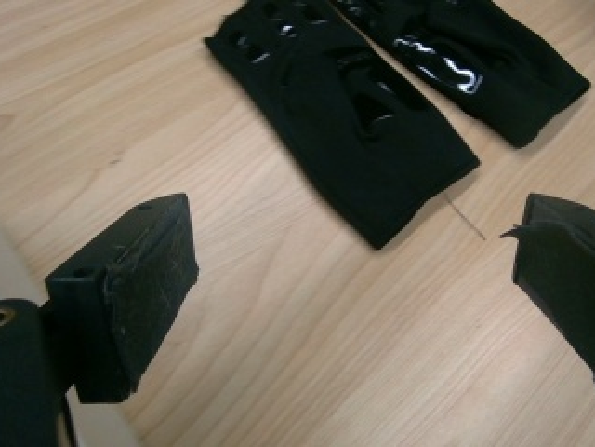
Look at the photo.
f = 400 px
The spot at x=536, y=419 lies at roughly 0.19 meters from the camera.
Measured from the camera, the farther of the spot at x=237, y=25 and the spot at x=86, y=364 is the spot at x=237, y=25.
Relative to the camera, the spot at x=277, y=325 sits at a depth of 0.20 meters.
Measured from the camera, the spot at x=452, y=82 is 0.26 meters away.
